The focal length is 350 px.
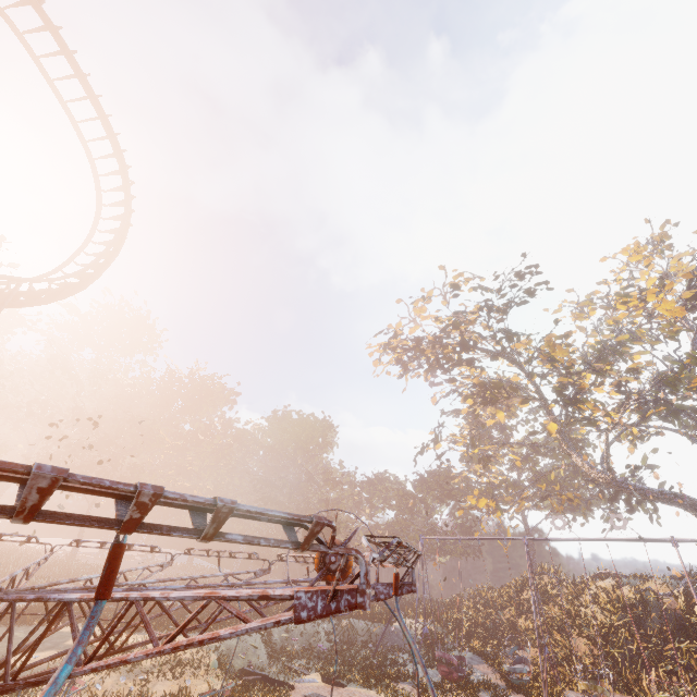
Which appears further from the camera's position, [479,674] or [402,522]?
[402,522]

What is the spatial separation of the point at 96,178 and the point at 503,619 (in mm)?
41961

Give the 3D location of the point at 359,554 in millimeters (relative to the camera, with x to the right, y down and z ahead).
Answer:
(64, 1154, 1948)

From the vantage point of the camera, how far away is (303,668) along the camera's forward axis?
54.9 ft

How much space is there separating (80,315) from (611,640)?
7230 cm

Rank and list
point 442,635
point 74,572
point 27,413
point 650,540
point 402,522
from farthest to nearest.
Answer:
point 402,522
point 27,413
point 74,572
point 442,635
point 650,540

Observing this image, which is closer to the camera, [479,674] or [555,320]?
[479,674]

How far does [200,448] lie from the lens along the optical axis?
65.0m

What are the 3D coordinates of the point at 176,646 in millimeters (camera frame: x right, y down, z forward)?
(-1124, 1951, 2283)

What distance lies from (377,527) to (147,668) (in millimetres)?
50840

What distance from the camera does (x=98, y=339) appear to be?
61281 millimetres

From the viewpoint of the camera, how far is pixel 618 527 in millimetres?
16234

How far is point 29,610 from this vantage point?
18172mm

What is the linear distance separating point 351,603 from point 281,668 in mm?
20022

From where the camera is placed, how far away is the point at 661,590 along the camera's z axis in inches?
848

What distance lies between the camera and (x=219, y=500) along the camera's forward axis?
4.57ft

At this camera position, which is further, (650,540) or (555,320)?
(555,320)

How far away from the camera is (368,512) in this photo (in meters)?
71.8

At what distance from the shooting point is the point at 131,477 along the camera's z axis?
52438mm

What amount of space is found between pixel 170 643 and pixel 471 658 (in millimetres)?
25791

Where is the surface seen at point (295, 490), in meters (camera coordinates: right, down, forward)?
(-8.62, 23.21, 56.91)

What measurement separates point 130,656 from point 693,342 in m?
42.4

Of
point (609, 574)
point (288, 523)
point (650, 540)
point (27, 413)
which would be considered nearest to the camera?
point (288, 523)
